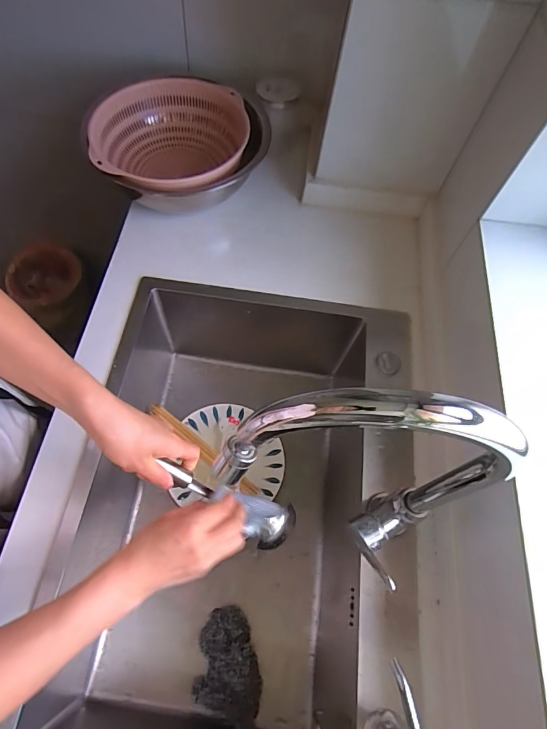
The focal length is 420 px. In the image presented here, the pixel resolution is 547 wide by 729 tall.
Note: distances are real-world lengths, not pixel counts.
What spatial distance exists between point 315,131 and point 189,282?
0.46 metres

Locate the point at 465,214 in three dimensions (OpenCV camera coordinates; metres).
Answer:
(0.324, -0.256, 0.731)

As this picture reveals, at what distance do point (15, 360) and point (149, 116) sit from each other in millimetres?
604

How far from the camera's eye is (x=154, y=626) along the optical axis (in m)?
0.64

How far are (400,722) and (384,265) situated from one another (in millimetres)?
644

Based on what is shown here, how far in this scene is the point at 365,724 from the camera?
0.47 m

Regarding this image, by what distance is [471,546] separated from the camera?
529mm

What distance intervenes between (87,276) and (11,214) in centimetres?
33.2

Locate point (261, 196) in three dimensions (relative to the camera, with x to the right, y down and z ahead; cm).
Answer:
(-2.5, -30.7, 75.9)

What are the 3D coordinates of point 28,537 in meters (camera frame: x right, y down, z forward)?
(-0.303, 0.213, 0.495)

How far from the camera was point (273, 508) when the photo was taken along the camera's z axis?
1.680ft

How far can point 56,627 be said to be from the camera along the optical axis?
357 mm

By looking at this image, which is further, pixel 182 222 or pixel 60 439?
pixel 182 222

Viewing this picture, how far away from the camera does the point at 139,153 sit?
0.78m

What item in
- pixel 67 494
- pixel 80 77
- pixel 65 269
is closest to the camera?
pixel 67 494

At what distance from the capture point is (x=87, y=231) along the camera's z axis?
4.635 feet

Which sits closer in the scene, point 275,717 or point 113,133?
point 275,717

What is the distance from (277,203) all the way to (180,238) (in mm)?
193

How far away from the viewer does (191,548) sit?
411 millimetres

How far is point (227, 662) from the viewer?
582mm

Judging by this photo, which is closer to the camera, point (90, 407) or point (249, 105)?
point (90, 407)

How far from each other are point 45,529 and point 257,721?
41.4 centimetres

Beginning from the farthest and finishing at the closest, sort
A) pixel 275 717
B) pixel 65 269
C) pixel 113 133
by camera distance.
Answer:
1. pixel 65 269
2. pixel 113 133
3. pixel 275 717
